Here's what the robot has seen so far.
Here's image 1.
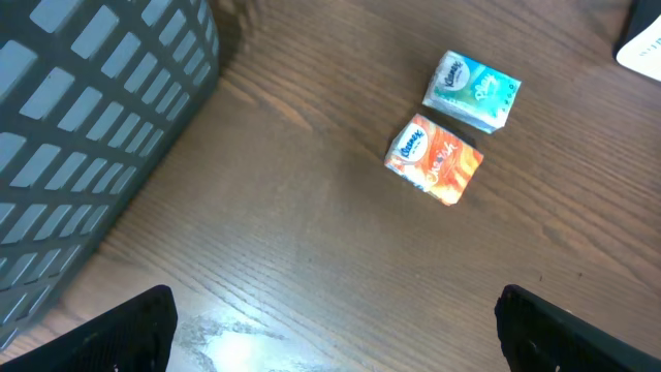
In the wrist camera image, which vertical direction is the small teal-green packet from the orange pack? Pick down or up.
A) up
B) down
A

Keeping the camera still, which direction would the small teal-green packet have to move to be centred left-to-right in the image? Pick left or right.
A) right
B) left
B

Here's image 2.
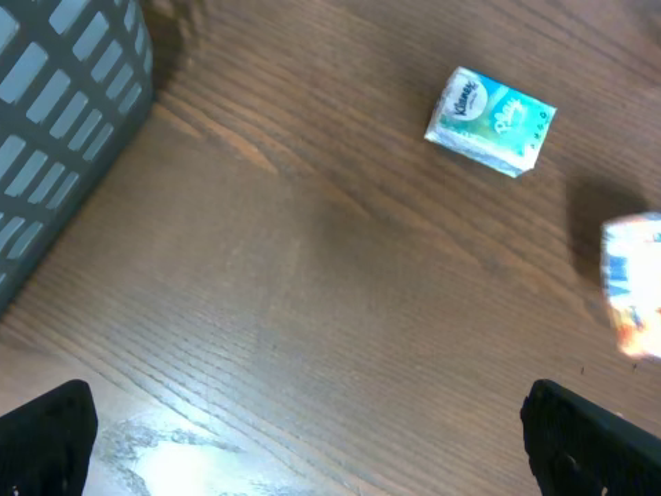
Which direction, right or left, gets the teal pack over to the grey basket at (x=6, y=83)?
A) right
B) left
B

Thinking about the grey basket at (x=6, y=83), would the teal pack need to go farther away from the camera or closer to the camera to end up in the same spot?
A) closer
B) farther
A

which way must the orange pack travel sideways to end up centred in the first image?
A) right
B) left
B

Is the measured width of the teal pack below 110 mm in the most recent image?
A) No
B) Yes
B

